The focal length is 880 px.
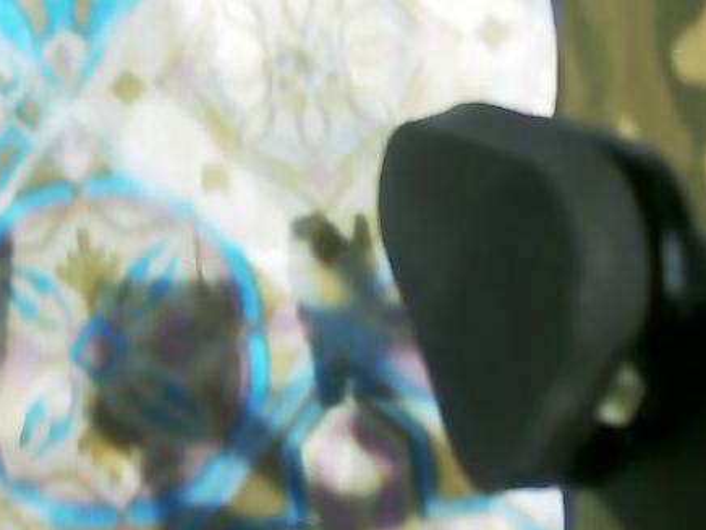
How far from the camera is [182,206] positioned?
0.725ft

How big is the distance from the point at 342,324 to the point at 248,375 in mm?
26

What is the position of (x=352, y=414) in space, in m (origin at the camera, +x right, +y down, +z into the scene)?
(-0.001, 0.036, 0.221)

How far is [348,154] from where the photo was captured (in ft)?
0.726

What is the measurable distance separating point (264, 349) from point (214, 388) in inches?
0.63

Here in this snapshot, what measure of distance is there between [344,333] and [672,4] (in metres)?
0.110

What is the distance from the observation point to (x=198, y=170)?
8.70 inches

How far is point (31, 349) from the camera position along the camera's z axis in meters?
0.219

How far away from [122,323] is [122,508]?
47 mm

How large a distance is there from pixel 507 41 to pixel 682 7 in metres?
0.040

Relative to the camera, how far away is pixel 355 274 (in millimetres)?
221

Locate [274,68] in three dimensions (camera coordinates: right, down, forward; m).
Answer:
(-0.021, -0.050, 0.222)

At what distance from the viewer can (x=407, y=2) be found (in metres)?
0.223

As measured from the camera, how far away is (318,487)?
0.221 meters

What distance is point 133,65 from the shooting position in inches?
8.71

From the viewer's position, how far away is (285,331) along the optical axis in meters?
0.220

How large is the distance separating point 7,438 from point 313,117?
11.4 centimetres

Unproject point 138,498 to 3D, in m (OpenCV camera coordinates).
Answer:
(-0.055, 0.059, 0.220)
